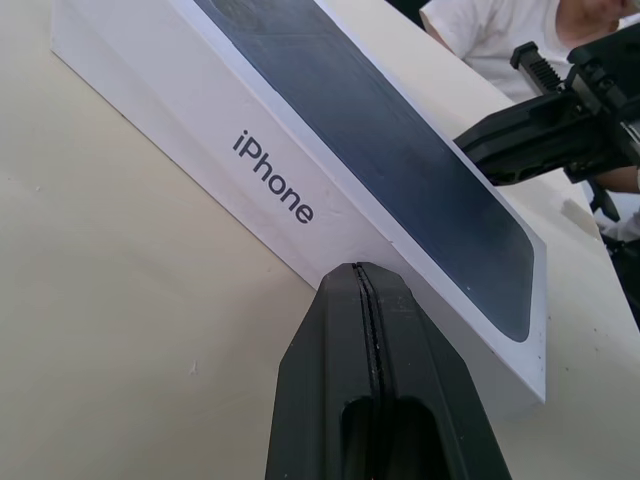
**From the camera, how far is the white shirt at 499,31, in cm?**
~85 cm

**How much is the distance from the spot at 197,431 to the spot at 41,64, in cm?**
~13 cm

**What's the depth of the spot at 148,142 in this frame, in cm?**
~13 cm

